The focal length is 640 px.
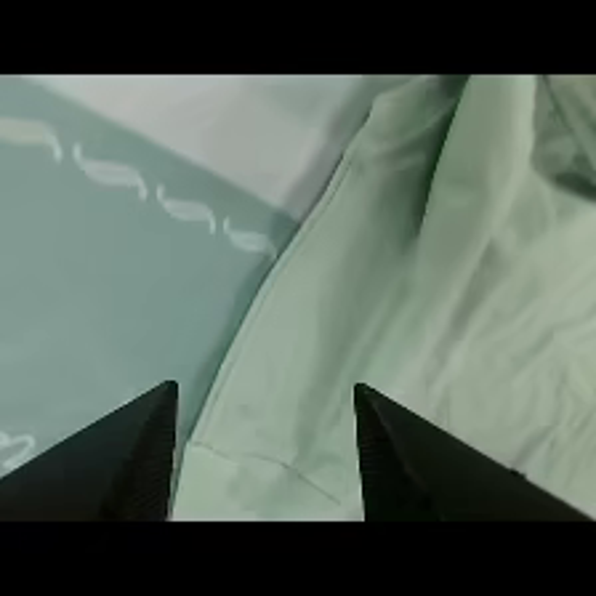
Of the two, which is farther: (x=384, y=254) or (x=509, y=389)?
(x=509, y=389)

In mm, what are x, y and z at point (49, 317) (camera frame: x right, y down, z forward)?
(-88, 4, 245)

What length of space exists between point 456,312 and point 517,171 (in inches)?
3.43

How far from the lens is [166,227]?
10.23 inches

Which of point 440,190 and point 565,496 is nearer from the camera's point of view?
point 440,190

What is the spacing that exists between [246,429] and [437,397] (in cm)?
13.9

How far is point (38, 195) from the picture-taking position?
0.229 meters

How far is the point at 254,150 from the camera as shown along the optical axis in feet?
0.892

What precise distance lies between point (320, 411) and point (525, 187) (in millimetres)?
177

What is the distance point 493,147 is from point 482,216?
1.50 inches

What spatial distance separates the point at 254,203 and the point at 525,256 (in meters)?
0.199

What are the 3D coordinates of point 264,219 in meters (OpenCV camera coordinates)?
(-0.006, -0.040, 0.284)

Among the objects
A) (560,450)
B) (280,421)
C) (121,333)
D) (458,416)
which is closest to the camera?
(121,333)

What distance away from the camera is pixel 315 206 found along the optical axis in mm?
297

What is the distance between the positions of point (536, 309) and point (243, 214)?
237 mm

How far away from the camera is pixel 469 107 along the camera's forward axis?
32.7cm

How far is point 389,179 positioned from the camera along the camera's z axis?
0.315 m

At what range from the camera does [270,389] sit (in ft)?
1.037

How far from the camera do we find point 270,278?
29.5 cm

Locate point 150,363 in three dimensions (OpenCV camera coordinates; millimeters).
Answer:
(-55, 24, 275)

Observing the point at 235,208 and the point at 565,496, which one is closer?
the point at 235,208

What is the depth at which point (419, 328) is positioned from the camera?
36.3cm

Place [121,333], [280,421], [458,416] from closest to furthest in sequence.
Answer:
1. [121,333]
2. [280,421]
3. [458,416]
